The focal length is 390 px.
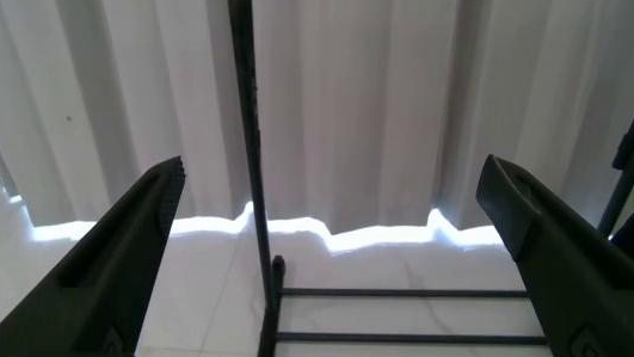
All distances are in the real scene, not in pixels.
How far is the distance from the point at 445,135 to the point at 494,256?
39.3 centimetres

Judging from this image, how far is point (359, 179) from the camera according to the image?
117.9 cm

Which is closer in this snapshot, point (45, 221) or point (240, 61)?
point (240, 61)

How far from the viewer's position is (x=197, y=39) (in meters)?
1.025

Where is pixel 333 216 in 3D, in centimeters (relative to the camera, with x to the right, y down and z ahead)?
(5.0, 12.0, 121.4)

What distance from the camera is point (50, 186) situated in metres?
1.217

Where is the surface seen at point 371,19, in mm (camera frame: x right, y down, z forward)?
(135, -396, 979)

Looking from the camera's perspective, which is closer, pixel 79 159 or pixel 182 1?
pixel 182 1

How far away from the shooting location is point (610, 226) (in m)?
0.811

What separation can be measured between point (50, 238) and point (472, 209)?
4.354 ft

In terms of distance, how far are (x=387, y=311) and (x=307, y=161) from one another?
1.581 feet

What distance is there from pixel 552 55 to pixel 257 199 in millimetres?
817

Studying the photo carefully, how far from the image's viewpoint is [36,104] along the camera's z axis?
109.0 cm

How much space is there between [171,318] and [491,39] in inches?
42.15

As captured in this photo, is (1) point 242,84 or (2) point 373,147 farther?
(2) point 373,147

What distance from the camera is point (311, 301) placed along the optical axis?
104.3 centimetres

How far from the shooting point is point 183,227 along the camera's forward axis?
1.268 m

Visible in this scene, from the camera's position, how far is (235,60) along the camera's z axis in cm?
64.4

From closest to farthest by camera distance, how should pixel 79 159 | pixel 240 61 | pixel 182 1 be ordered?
1. pixel 240 61
2. pixel 182 1
3. pixel 79 159

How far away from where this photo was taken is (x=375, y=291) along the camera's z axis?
1063mm

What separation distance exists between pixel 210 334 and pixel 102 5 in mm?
899

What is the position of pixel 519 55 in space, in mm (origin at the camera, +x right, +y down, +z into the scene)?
(508, -309, 999)

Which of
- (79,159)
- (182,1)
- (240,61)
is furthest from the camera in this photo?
(79,159)
